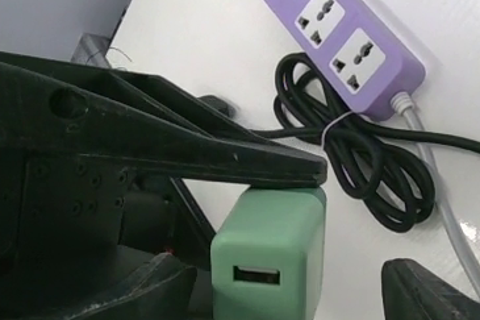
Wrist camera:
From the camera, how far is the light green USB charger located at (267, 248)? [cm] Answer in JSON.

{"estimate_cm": 12.9}

